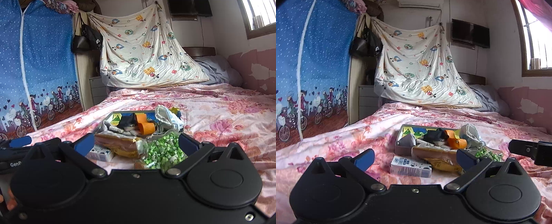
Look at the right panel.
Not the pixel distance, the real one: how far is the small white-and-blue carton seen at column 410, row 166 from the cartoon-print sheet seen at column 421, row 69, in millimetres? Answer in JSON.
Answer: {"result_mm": 1587}
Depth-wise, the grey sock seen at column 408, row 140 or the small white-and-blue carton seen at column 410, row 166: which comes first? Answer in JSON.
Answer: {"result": "small white-and-blue carton"}
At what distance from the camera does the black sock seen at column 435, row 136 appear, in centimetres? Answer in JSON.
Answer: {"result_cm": 48.9}
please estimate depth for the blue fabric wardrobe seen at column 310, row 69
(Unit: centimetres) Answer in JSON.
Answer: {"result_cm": 65.6}
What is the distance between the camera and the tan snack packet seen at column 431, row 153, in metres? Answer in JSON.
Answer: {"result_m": 0.362}
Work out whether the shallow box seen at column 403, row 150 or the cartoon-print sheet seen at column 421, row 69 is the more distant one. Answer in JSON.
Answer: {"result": "cartoon-print sheet"}
